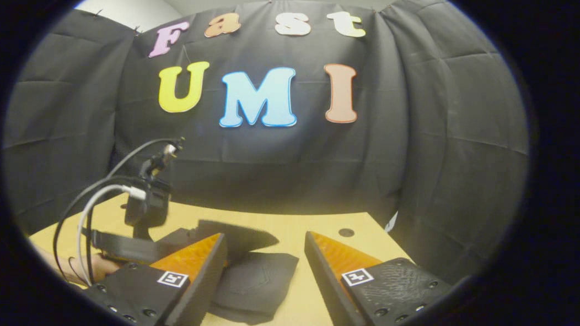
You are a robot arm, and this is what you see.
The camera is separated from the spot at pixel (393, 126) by 716 mm.
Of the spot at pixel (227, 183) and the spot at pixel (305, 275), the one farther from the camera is the spot at pixel (227, 183).
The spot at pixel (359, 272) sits 77 mm from the camera.
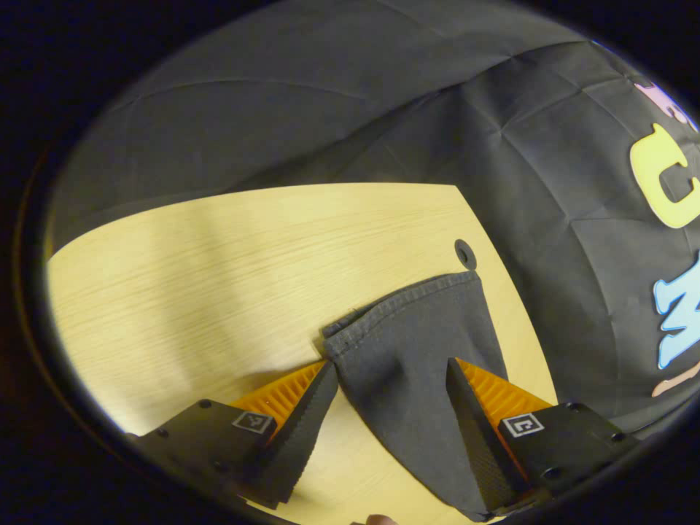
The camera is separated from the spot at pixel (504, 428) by 50 mm.
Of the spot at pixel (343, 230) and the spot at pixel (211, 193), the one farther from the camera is the spot at pixel (211, 193).
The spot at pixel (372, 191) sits 306 mm from the camera.
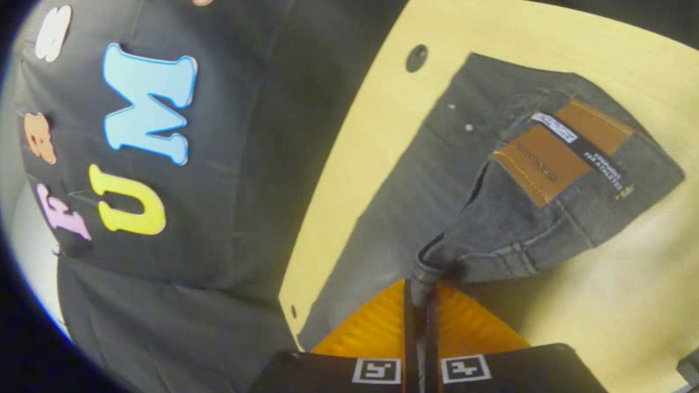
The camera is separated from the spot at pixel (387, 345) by 85 mm.
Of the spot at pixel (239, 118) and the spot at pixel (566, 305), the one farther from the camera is the spot at pixel (239, 118).
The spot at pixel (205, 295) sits 1242 mm from the camera.
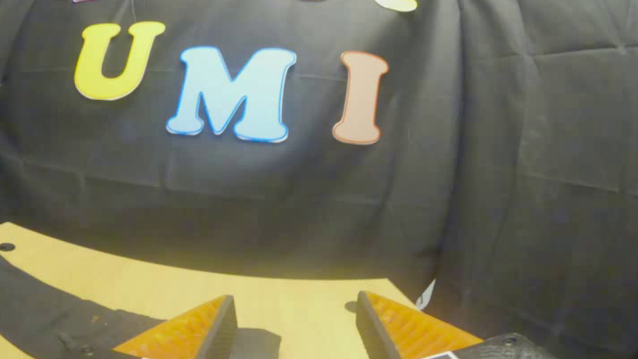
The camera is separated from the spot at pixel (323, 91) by 771 mm.
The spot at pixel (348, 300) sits 572 mm from the camera.
